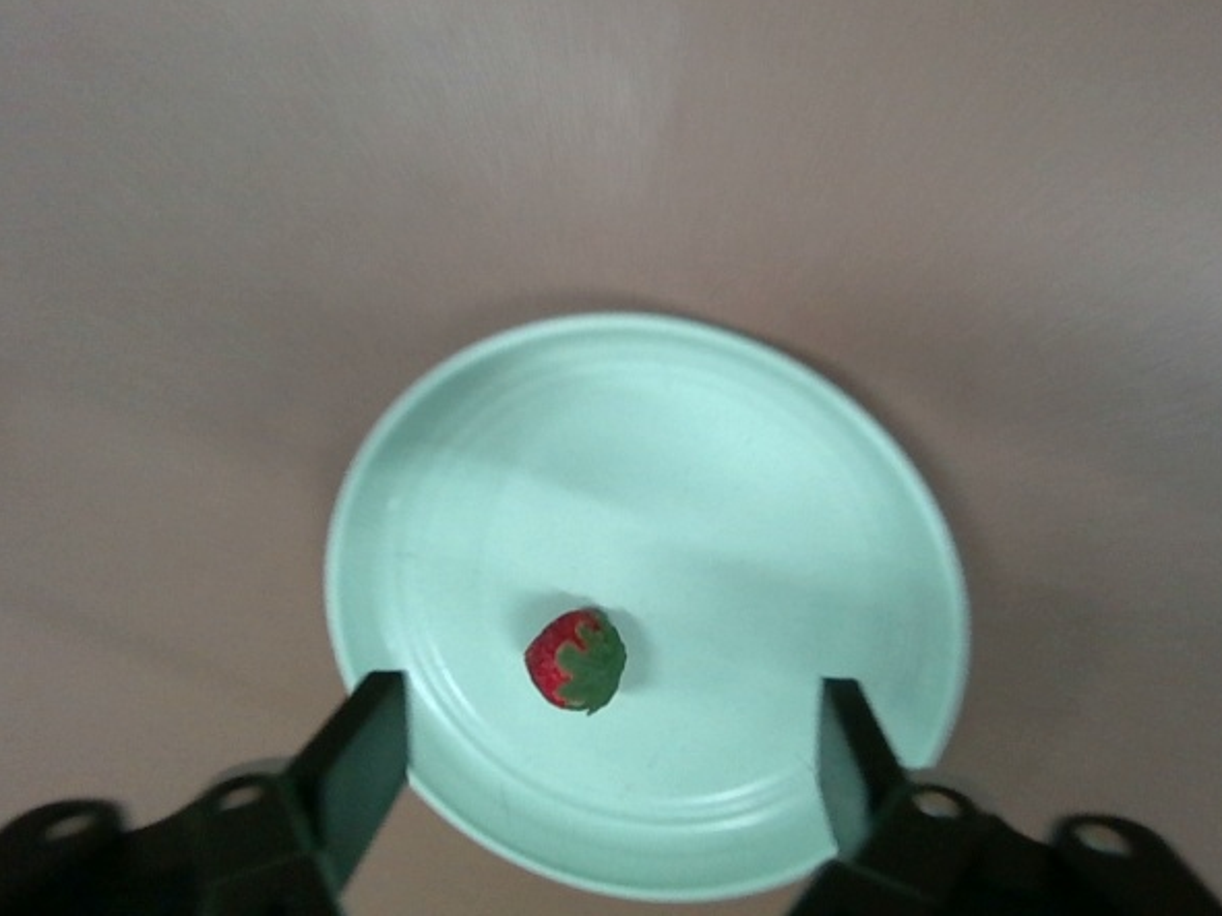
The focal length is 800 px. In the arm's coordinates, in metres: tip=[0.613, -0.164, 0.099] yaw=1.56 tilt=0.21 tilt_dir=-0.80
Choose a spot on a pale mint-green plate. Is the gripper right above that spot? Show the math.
Pale mint-green plate: pixel (650, 470)
Spot straight below the gripper: (677, 549)
Offset right in the image ≈ -0.008 m
Offset up in the image ≈ 0.027 m
Image right, in the arm's axes = (cos(yaw), sin(yaw)) = (cos(1.56), sin(1.56)) = (0.011, 1.000)
Image up, in the arm's axes = (-sin(yaw), cos(yaw)) = (-1.000, 0.011)
Move = offset right × image right + offset up × image up = -0.008 × (0.011, 1.000) + 0.027 × (-1.000, 0.011) = (-0.027, -0.008) m
Goal = tip + move = (0.613, -0.164) + (-0.027, -0.008) = (0.586, -0.172) m
Distance to move = √((-0.027)² + (-0.008)²) = 0.028 m
Lined up (within 0.02 m)? 0.028 ≥ 0.02, so no
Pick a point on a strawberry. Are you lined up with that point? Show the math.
Strawberry: pixel (577, 656)
Spot straight below the gripper: (677, 549)
Offset right in the image ≈ -0.028 m
Offset up in the image ≈ -0.027 m
Image right, in the arm's axes = (cos(yaw), sin(yaw)) = (cos(1.56), sin(1.56)) = (0.011, 1.000)
Image up, in the arm's axes = (-sin(yaw), cos(yaw)) = (-1.000, 0.011)
Move = offset right × image right + offset up × image up = -0.028 × (0.011, 1.000) + (-0.027) × (-1.000, 0.011) = (0.027, -0.028) m
Goal = tip + move = (0.613, -0.164) + (0.027, -0.028) = (0.640, -0.192) m
Distance to move = √(0.027² + (-0.028)²) = 0.039 m
Lined up (within 0.02 m)? 0.039 ≥ 0.02, so no
